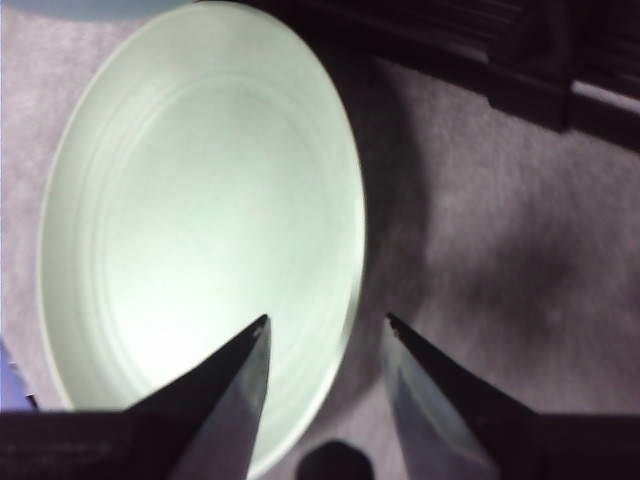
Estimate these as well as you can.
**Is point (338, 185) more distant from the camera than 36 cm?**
no

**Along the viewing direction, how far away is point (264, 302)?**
about 18.9 cm

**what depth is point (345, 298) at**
about 16.0 cm

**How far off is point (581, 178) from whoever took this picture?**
about 13.1 cm

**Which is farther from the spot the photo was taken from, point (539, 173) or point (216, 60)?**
point (216, 60)

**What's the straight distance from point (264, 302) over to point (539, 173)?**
about 11.5 cm

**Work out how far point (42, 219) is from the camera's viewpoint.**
about 24.5 cm

